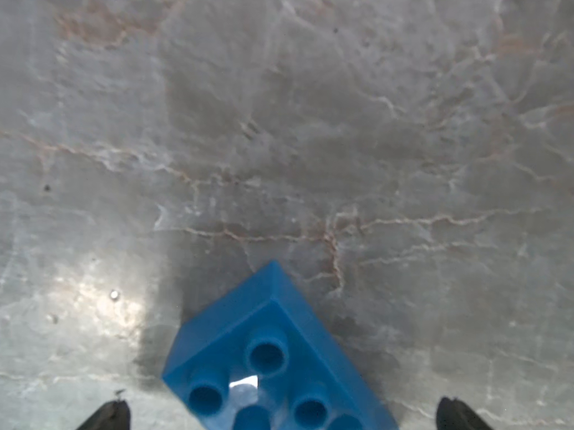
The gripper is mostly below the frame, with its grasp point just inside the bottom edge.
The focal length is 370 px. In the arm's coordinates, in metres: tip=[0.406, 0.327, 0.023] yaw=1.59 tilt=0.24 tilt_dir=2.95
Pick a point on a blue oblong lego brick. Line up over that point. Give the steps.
Blue oblong lego brick: at (291, 418)
Going straight down, the gripper lands at: (287, 421)
Gap right in the image: about 0.000 m
Gap up in the image: about 0.010 m
Image right, in the arm's axes = (cos(yaw), sin(yaw)) = (cos(1.59), sin(1.59)) = (-0.019, 1.000)
Image up, in the arm's axes = (-sin(yaw), cos(yaw)) = (-1.000, -0.019)
Move = gap right * image right + gap up * image up = 0.000 * (-0.019, 1.000) + 0.010 * (-1.000, -0.019) = (-0.010, 0.000) m
Goal = tip + move = (0.406, 0.327) + (-0.010, 0.000) = (0.396, 0.327) m
Distance to move = sqrt((-0.010)^2 + 0.000^2) = 0.010 m
Lined up before the move (within 0.02 m)? 0.010 < 0.02, so yes
